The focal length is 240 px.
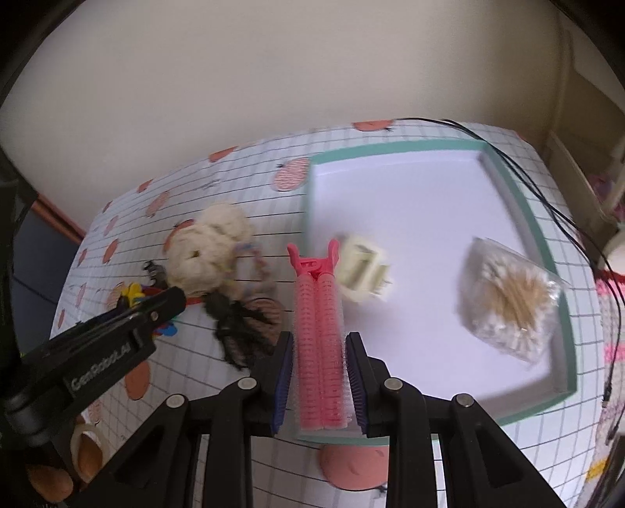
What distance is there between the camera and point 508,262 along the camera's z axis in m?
0.147

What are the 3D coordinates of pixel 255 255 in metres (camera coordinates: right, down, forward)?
(-0.061, -0.019, 0.236)

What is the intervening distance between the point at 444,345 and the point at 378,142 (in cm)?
27.8

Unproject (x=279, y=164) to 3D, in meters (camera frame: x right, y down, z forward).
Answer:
(-0.054, -0.164, 0.330)

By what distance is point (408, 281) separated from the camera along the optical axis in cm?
19.7

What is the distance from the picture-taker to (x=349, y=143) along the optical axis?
0.310 m

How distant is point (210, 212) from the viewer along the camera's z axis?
252 millimetres

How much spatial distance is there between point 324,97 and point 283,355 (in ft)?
1.379

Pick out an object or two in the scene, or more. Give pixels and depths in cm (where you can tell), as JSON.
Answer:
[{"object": "pink hair roller clip", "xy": [318, 340], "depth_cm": 11.7}, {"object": "teal-rimmed white tray", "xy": [562, 313]}, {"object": "black hair net", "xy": [238, 324]}, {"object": "black cable", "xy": [543, 198]}]

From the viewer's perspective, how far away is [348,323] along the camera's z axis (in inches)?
7.74

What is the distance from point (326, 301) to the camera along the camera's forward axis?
125 millimetres

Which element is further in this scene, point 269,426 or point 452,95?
point 452,95

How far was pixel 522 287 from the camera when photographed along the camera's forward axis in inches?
5.20

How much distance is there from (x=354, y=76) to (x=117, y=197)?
88.5 cm

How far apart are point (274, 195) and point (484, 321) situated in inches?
10.77

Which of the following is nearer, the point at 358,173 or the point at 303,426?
the point at 303,426

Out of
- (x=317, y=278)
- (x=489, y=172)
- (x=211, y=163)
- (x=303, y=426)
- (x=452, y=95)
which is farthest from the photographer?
(x=211, y=163)

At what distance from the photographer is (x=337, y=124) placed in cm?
34.2
